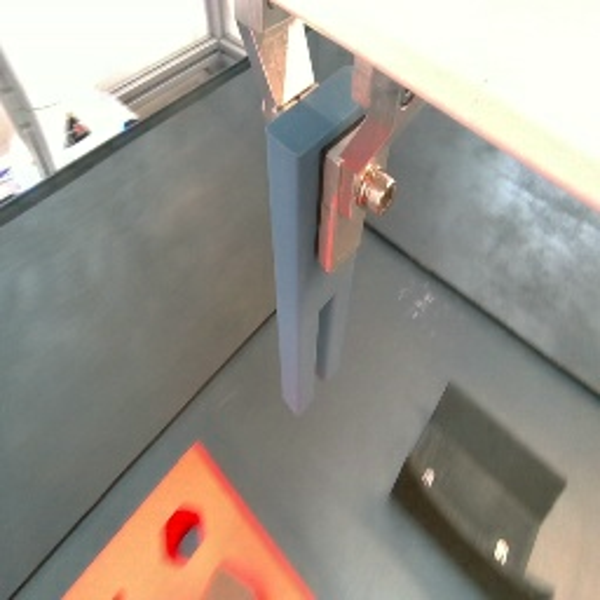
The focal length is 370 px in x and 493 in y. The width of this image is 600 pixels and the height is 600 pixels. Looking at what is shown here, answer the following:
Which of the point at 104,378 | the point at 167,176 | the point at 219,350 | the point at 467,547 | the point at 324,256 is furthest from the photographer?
the point at 219,350

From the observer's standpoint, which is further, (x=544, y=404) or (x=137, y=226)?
(x=544, y=404)

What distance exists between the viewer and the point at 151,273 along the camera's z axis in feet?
1.280

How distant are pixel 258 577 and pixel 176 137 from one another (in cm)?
33.8

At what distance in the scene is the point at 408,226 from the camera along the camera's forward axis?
51.4 cm

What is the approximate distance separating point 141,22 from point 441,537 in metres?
0.917

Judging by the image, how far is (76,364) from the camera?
352 mm

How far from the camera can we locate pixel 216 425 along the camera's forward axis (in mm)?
405

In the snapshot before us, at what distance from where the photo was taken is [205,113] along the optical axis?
16.61 inches

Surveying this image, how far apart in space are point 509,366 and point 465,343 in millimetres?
53

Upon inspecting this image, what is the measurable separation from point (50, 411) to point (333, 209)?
33.7 cm

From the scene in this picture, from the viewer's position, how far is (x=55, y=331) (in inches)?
13.47

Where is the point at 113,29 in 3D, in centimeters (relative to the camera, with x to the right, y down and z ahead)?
(-37.9, -43.4, 76.8)

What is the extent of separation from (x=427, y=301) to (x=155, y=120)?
14.59 inches

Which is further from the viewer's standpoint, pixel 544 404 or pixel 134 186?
pixel 544 404

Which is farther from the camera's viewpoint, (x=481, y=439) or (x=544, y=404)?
(x=544, y=404)

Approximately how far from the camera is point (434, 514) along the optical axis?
0.317 meters

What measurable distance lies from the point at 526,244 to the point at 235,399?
14.78 inches

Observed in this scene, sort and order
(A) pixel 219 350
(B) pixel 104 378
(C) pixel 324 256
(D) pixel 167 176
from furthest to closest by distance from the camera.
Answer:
(A) pixel 219 350 > (D) pixel 167 176 > (B) pixel 104 378 > (C) pixel 324 256

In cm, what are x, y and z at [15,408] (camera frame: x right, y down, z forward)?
(-24.9, 7.2, 32.5)

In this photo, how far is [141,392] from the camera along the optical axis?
0.386m

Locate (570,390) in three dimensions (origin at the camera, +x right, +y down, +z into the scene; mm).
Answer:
(320, 76, 418)

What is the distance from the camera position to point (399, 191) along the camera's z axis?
0.523 m
